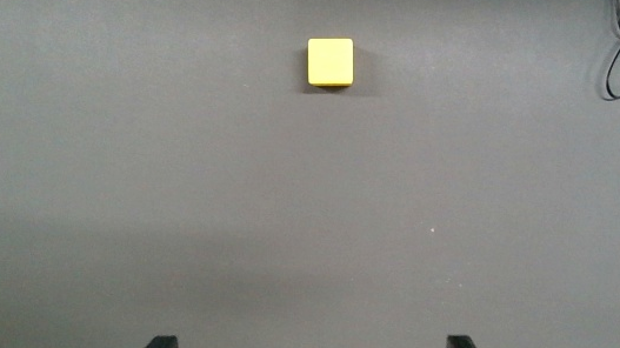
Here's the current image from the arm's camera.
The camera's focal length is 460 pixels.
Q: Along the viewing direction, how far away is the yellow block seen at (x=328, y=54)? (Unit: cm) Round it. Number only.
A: 51
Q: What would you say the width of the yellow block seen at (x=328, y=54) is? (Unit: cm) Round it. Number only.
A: 5
